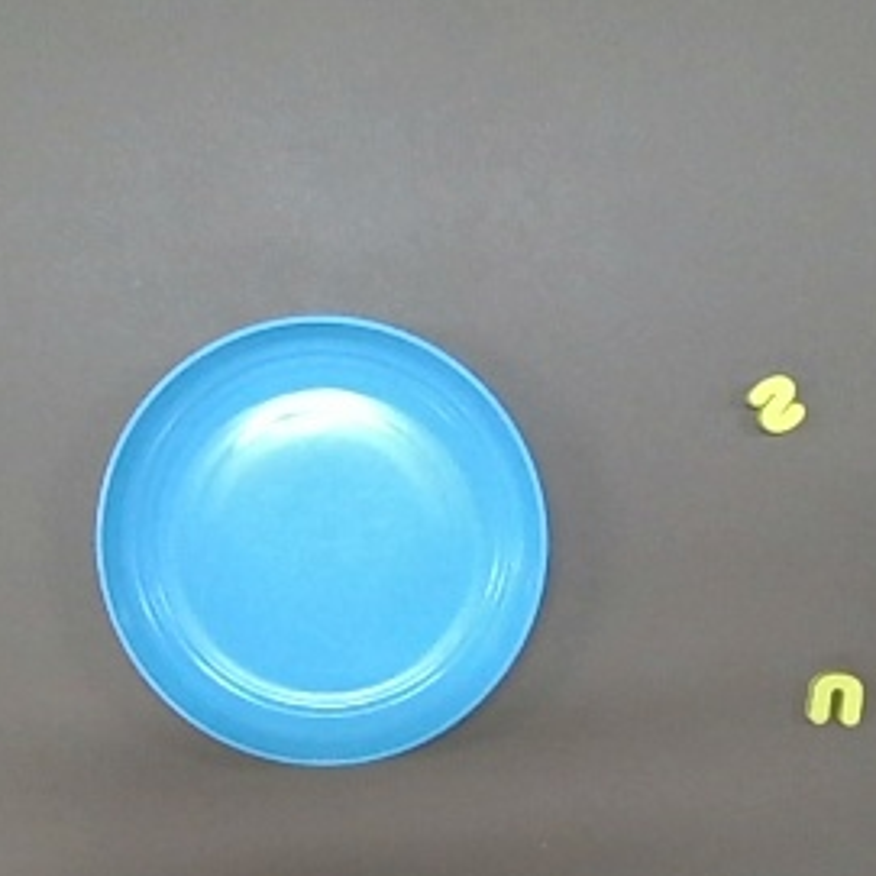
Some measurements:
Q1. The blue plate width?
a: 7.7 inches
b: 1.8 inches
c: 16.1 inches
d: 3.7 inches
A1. a: 7.7 inches

